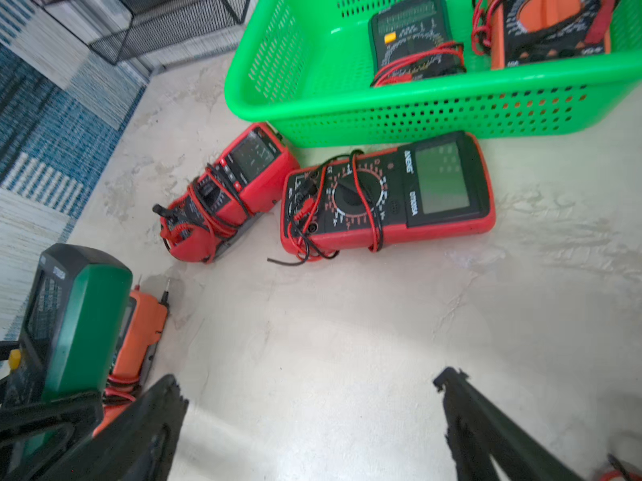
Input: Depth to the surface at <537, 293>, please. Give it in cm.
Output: about 21 centimetres
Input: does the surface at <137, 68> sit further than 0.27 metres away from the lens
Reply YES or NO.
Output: YES
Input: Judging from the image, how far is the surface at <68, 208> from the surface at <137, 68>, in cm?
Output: about 35 centimetres
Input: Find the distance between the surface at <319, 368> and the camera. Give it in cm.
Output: about 25 centimetres
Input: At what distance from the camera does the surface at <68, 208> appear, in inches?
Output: about 21 inches
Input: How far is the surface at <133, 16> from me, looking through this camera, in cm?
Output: about 53 centimetres
